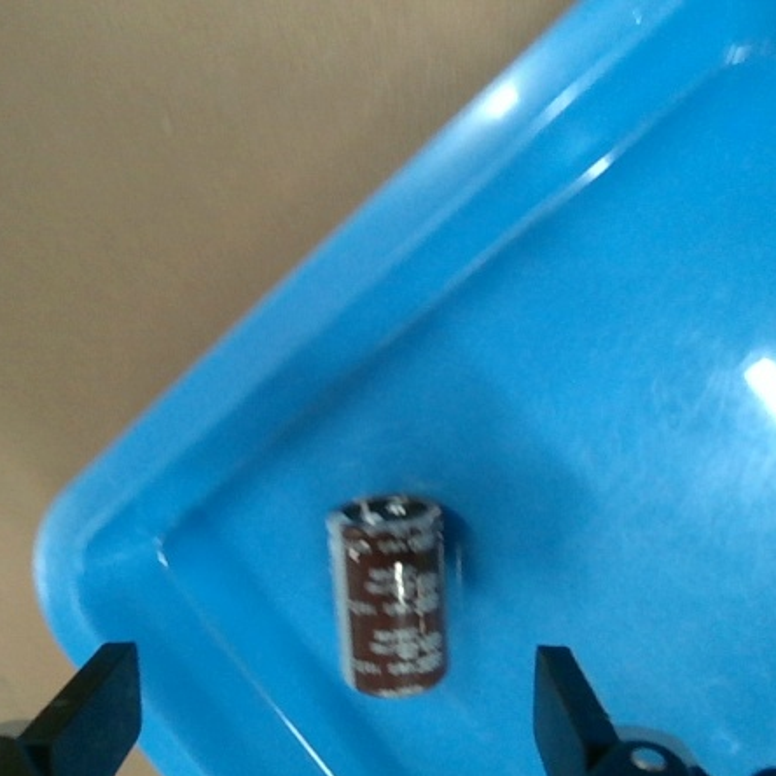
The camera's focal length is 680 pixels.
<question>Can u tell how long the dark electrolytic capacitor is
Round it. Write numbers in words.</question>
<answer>five centimetres</answer>
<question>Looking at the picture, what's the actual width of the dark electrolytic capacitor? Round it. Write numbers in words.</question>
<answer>three centimetres</answer>
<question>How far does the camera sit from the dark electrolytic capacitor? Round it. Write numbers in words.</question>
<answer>seventeen centimetres</answer>
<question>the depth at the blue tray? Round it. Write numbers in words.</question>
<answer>seventeen centimetres</answer>
